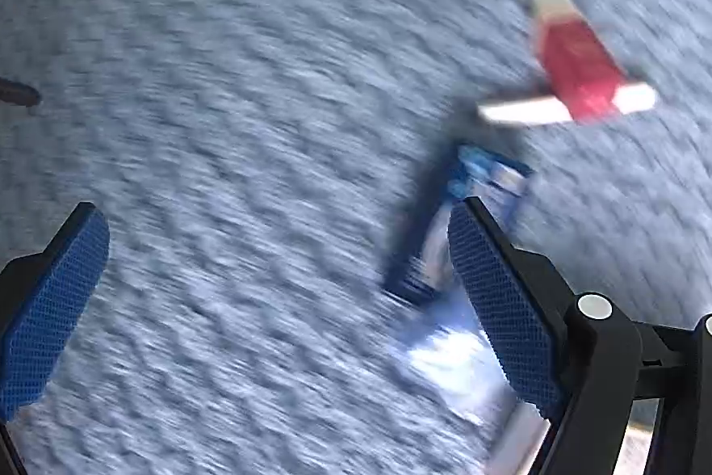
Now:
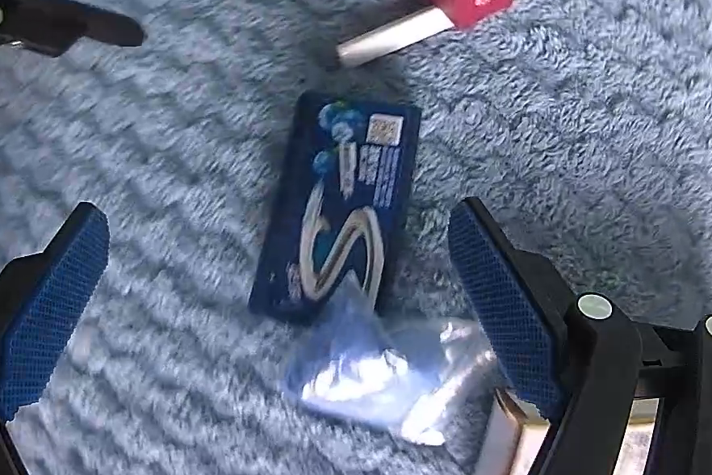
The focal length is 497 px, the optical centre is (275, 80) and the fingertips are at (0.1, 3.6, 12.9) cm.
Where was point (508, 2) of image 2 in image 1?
[607, 110]
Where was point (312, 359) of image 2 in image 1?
[420, 334]
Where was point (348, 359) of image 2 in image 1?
[447, 339]
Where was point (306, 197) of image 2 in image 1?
[433, 211]
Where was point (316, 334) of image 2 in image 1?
[432, 311]
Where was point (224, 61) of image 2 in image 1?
[388, 90]
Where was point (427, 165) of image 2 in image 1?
[525, 214]
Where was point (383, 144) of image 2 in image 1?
[503, 188]
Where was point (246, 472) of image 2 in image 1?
[322, 417]
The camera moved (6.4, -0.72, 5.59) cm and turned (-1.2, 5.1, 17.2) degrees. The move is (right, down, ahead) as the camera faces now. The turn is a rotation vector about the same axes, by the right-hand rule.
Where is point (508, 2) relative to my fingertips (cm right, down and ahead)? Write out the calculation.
Match in image 1: (607, 110)
Lens distortion: too large to triangulate
Depth by eye ≈ 18.6 cm
Right of the camera ≈ 9.6 cm
Down from the camera ≈ -3.2 cm
Offset = (right, down, depth) - fingertips = (9.6, -3.2, 18.6) - (0.1, 3.6, 12.9) = (9.5, -6.8, 5.7) cm
Between the fingers? no
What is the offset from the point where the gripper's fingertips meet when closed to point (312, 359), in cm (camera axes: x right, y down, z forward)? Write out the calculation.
Match in image 1: (420, 334)
Lens distortion: too large to triangulate
Depth by eye ≈ 14.0 cm
Right of the camera ≈ 1.2 cm
Down from the camera ≈ 8.9 cm
Offset = (right, down, depth) - fingertips = (1.2, 8.9, 14.0) - (0.1, 3.6, 12.9) = (1.1, 5.3, 1.1) cm
Between the fingers? no
